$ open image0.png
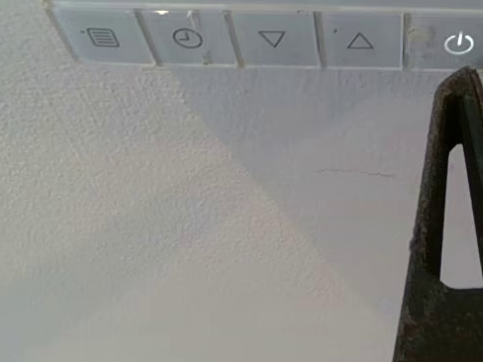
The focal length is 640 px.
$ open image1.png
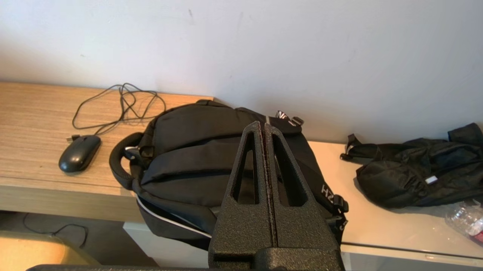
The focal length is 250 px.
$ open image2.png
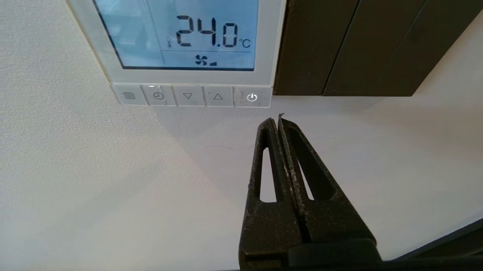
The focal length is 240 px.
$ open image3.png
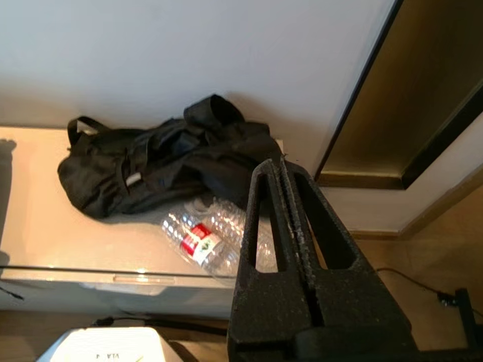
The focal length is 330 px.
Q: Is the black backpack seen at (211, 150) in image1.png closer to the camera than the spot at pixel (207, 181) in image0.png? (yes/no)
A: no
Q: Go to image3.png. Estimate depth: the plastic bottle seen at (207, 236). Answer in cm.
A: approximately 59.6 cm
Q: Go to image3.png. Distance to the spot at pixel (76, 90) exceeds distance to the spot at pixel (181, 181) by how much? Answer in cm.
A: approximately 10.2 cm
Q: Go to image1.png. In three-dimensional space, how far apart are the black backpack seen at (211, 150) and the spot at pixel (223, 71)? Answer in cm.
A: approximately 33.2 cm
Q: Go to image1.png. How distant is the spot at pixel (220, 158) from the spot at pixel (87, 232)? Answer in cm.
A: approximately 133.4 cm
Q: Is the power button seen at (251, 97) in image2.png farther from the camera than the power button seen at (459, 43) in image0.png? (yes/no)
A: yes
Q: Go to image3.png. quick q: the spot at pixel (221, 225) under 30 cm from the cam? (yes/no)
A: no
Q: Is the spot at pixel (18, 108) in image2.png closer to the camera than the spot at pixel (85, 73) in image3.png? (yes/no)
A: yes
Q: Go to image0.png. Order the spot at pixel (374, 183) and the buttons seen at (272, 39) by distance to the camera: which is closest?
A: the buttons seen at (272, 39)
